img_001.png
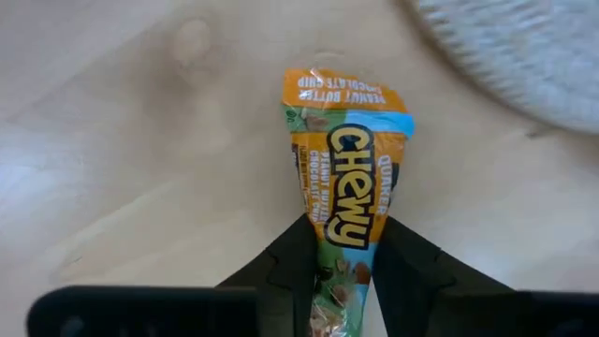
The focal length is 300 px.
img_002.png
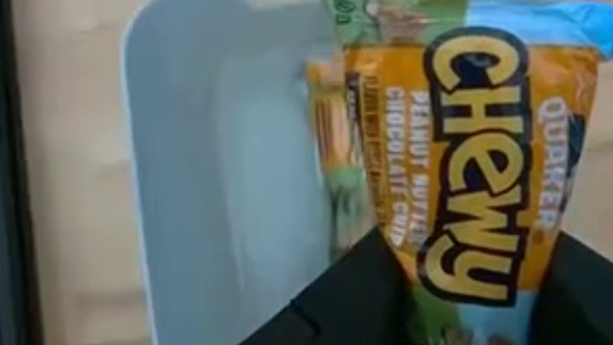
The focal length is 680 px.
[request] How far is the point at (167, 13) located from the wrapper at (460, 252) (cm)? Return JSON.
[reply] {"result_cm": 17.5}
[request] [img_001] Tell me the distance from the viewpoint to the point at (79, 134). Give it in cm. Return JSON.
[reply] {"result_cm": 10.9}
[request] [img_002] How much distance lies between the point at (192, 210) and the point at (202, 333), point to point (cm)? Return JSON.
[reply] {"result_cm": 4.6}
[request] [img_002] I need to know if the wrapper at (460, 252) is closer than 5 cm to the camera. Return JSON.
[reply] {"result": false}
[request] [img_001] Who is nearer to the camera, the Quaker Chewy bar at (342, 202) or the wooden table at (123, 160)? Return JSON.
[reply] {"result": "Quaker Chewy bar"}
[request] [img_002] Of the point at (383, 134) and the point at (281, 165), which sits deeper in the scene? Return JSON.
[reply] {"result": "point at (281, 165)"}
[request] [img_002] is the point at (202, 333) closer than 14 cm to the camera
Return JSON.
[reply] {"result": false}
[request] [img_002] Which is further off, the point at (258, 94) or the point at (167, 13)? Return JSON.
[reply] {"result": "point at (258, 94)"}
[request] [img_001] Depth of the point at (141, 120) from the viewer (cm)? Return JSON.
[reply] {"result_cm": 10.7}
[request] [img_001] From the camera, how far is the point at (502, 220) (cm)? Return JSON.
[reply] {"result_cm": 11.5}
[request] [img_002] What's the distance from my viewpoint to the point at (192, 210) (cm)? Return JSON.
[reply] {"result_cm": 26.4}
